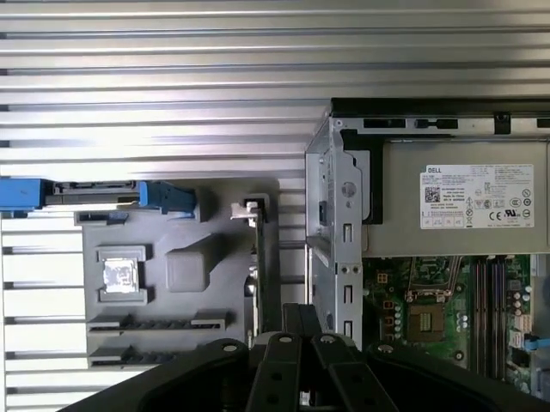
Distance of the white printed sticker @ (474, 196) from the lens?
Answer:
225 mm.
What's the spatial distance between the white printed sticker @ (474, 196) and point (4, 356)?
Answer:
496 mm.
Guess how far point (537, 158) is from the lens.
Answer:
225 mm.
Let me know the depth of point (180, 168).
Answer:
378 mm.
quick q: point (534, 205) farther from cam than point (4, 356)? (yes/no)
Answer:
No.
